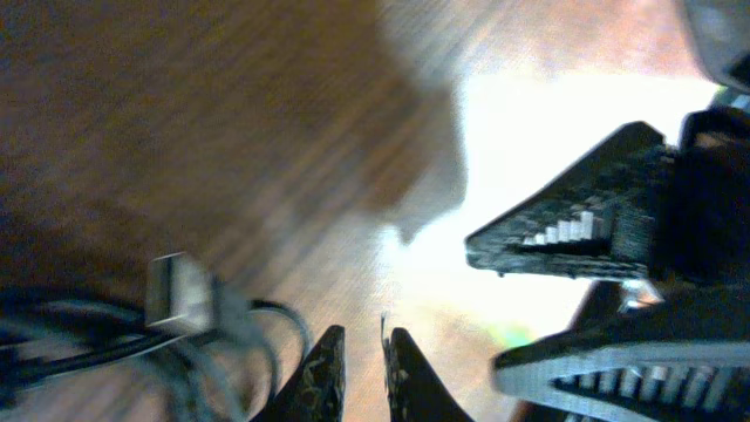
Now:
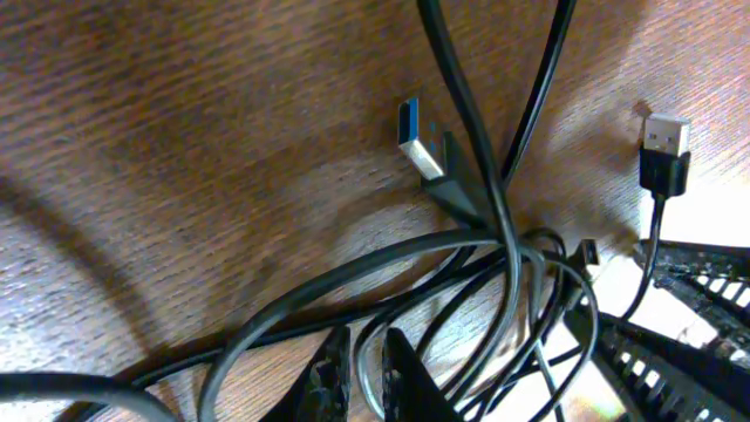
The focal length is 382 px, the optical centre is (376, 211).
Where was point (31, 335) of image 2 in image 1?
out of view
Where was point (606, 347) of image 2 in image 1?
moved
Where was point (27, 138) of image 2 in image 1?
out of view
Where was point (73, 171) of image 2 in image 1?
out of view
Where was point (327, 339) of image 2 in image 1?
on the gripper
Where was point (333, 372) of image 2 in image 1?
on the gripper
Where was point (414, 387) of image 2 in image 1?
on the gripper
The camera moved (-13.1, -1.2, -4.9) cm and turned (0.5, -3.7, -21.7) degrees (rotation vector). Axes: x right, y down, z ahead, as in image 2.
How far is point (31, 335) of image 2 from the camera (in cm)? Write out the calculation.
Match in image 1: out of view, so can't triangulate
Depth: about 6.7 cm
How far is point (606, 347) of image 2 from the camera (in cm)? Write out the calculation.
Match in image 1: it moved, so can't triangulate
Depth: about 14.5 cm
